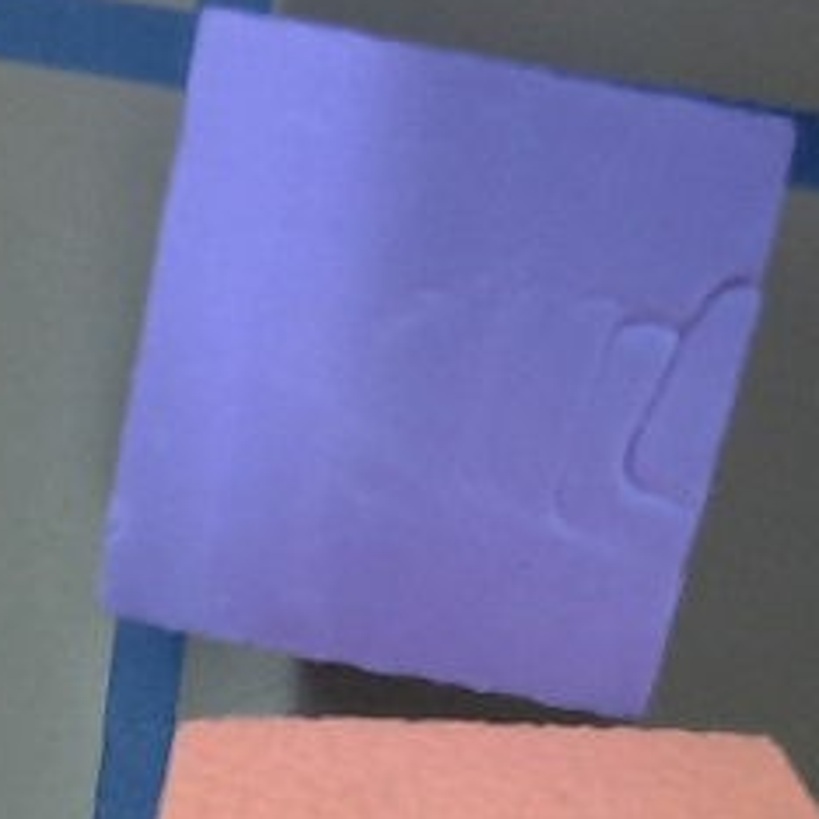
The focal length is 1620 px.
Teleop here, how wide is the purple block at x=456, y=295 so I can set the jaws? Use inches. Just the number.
2
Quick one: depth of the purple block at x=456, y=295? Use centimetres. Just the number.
15
